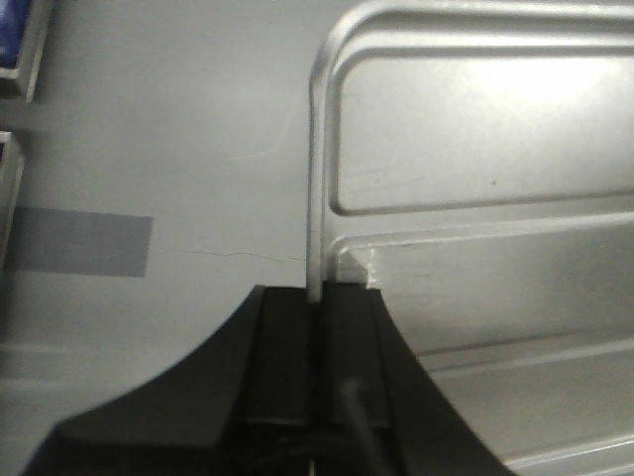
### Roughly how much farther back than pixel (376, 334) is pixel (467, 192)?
54 millimetres

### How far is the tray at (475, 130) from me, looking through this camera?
150 millimetres

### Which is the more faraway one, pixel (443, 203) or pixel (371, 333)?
pixel (443, 203)

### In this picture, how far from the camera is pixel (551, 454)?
169 millimetres

